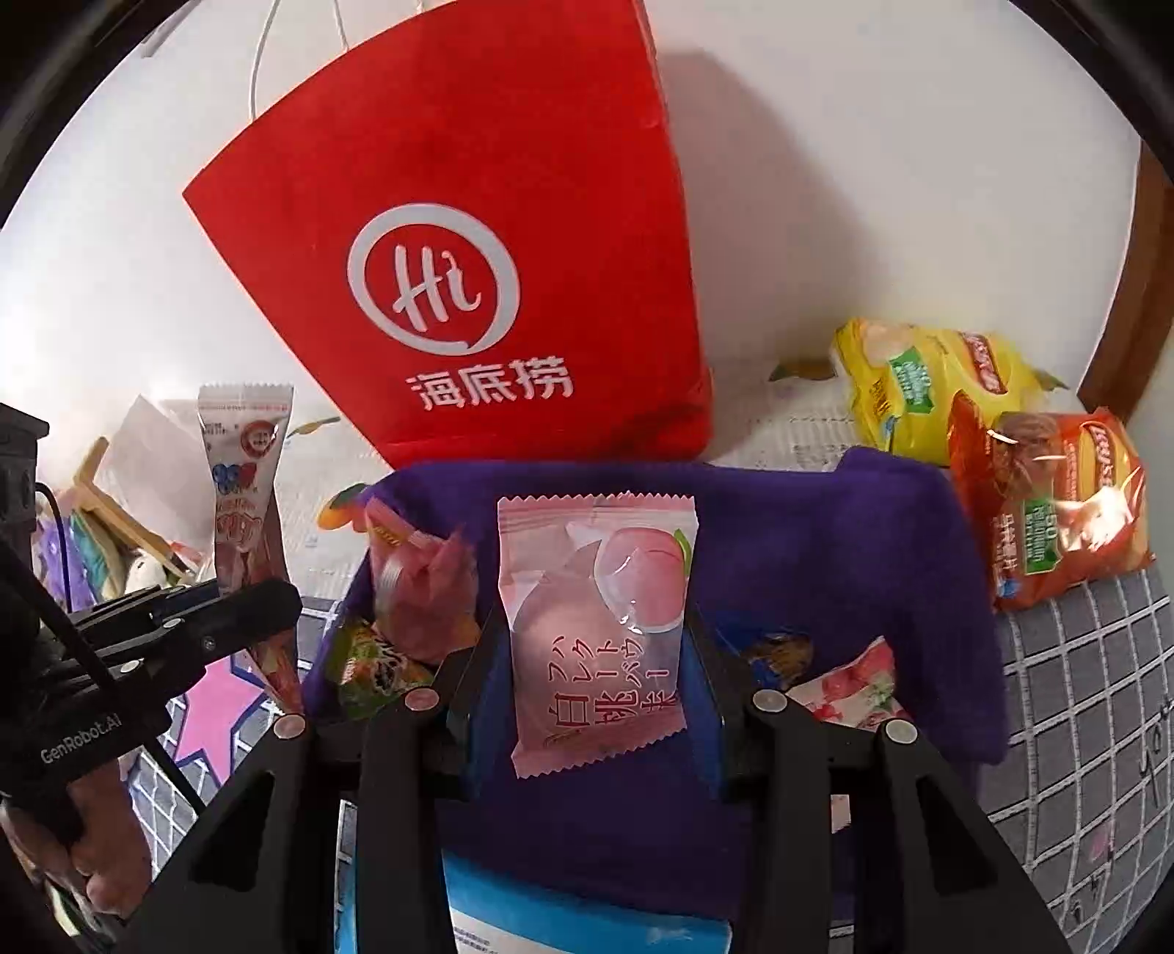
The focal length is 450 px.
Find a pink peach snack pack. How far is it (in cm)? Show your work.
Pixel: (593, 584)
Edges: (511, 638), (681, 631)
Size in the image = √((681 - 511)² + (638 - 631)²) = 170 px
True size ≈ 4.0 cm
Distance = focal length × true size / size in the image = 450 × 4.0 / 170 = 10.6 cm
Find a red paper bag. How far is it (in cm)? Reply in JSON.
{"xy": [454, 220], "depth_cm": 14.7}
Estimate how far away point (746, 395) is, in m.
0.307
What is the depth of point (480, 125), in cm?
11.4
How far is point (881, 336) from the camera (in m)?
0.236
